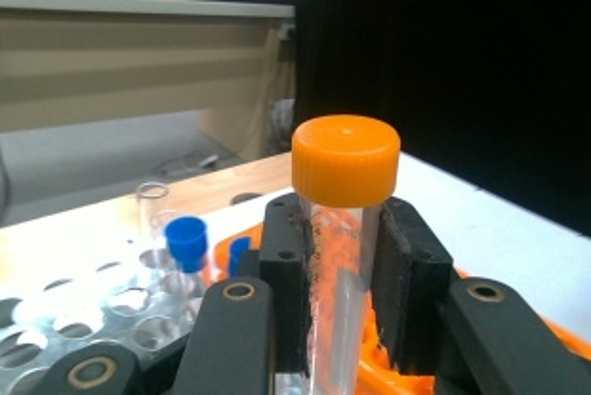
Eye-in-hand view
### Moving your eyes upward from the bottom of the picture, which do you hit first: the orange-capped tube or the blue cap located at (185, 229)?
the blue cap

### Would the blue cap located at (185, 229) need a longer hook than the orange-capped tube to pull it in to the camera?
yes

### Suppose the image is a map with north at the top. Is the blue cap located at (185, 229) north of the orange-capped tube?
no

### Leave the leftmost of the two items and take the other. Which one gets taken, the orange-capped tube or the blue cap located at (185, 229)?
the orange-capped tube

### Tracing a straight line with your finger from the blue cap located at (185, 229) toward the orange-capped tube, do you move right or left?
right

### Which of the blue cap located at (185, 229) or the orange-capped tube could the wrist camera touch with a longer straight move?
the blue cap

